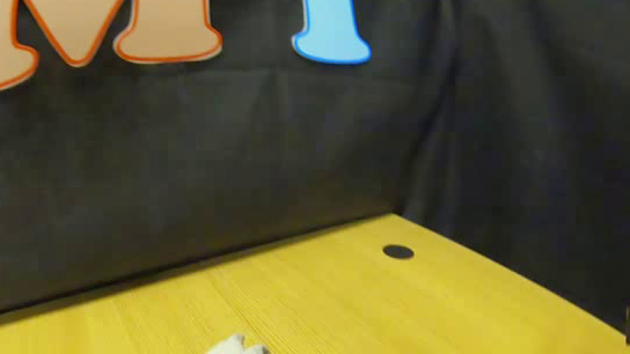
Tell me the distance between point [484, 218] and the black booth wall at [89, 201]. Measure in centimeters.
~66.9 centimeters
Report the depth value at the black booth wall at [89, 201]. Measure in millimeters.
~376 millimeters
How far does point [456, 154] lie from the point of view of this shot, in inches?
~27.7 inches
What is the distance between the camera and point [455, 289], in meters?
~0.464 meters
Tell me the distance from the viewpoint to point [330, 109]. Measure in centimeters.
~54.8 centimeters
